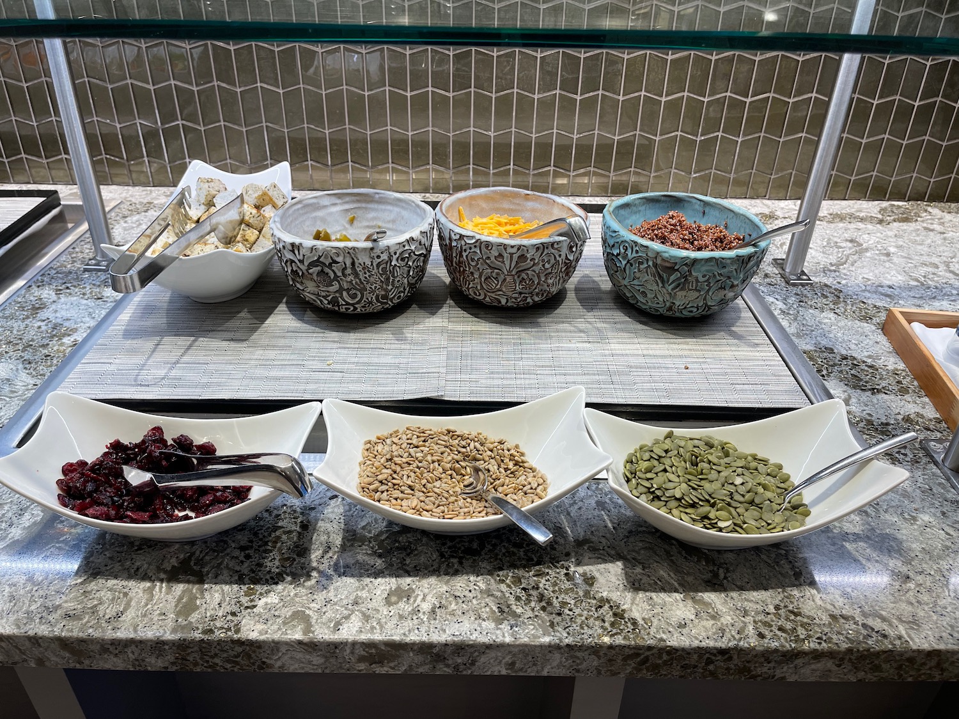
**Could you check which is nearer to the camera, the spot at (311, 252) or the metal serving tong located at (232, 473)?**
metal serving tong located at (232, 473)

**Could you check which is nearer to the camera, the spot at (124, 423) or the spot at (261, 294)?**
spot at (124, 423)

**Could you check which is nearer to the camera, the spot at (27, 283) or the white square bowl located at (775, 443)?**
white square bowl located at (775, 443)

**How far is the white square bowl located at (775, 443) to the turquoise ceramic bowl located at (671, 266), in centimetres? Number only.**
26.1

